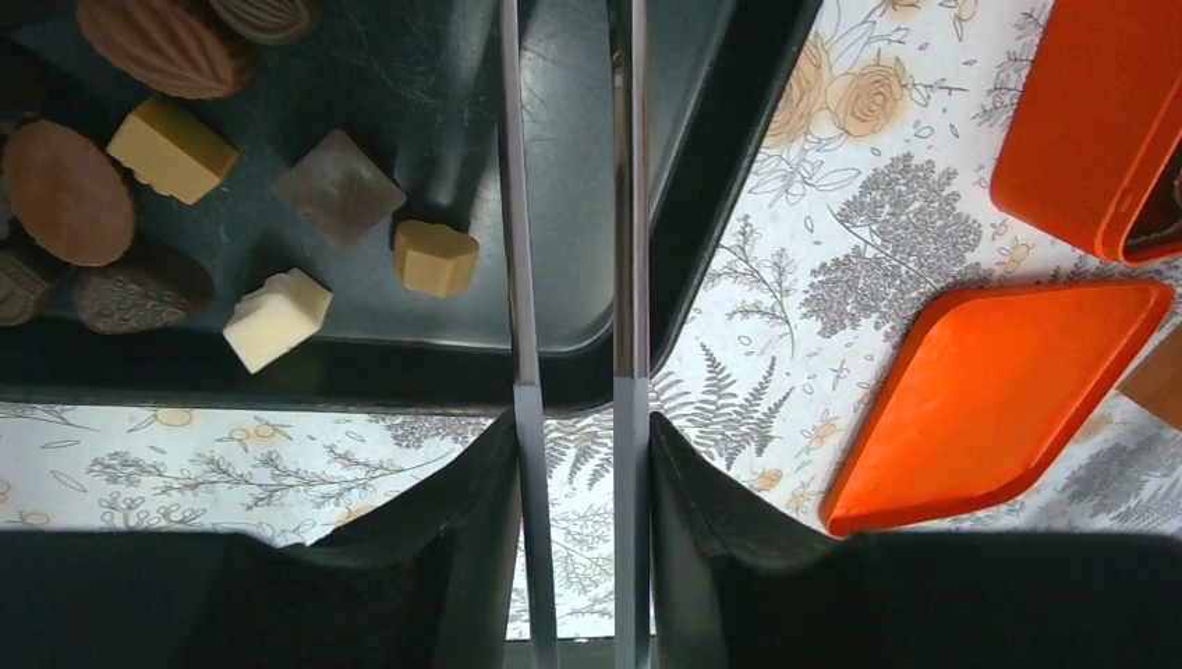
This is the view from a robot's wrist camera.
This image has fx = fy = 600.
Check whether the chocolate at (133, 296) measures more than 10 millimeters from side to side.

yes

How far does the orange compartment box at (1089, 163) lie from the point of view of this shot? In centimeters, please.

about 22.2 centimeters

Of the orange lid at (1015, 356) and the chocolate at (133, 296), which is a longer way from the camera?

the orange lid

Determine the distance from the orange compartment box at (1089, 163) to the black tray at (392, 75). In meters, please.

about 0.250 meters

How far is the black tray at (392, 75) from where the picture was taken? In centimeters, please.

about 17.4 centimeters

